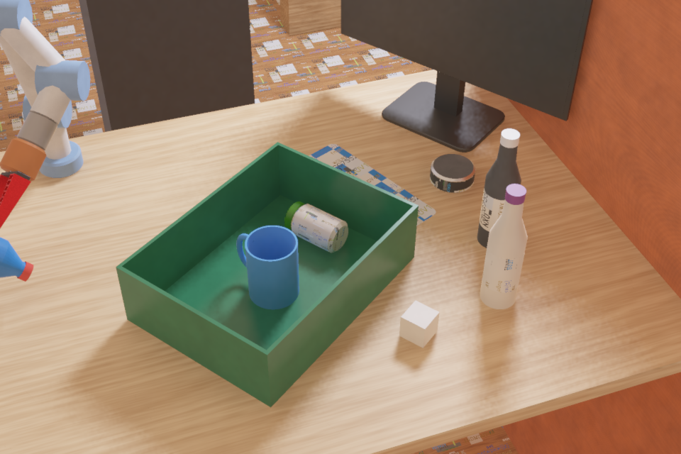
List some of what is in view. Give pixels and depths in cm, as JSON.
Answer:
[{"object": "monitor", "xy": [477, 54], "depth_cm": 178.2}, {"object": "cube", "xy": [418, 323], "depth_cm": 143.6}]

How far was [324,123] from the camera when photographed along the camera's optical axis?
1.91 meters

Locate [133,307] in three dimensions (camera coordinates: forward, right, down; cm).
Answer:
(145.8, -32.8, 12.8)

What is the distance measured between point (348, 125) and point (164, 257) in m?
0.57

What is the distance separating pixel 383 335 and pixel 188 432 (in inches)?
13.59

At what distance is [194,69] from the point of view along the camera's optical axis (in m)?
2.59

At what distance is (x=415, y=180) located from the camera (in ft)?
5.82

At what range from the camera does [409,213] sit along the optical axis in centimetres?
151.7

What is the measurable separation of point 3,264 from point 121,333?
21.2 cm

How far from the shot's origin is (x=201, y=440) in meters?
1.32

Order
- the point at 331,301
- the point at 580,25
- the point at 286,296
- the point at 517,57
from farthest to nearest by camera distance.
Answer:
1. the point at 517,57
2. the point at 580,25
3. the point at 286,296
4. the point at 331,301

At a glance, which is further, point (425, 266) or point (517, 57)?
point (517, 57)

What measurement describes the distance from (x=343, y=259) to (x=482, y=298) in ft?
0.82

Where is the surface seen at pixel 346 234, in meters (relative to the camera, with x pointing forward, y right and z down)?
(1.613, 0.011, 0.013)

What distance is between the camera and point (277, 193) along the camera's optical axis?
5.642 feet

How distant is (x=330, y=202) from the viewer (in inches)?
65.18

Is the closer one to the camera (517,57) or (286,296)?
(286,296)

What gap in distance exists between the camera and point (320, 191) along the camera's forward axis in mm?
1657
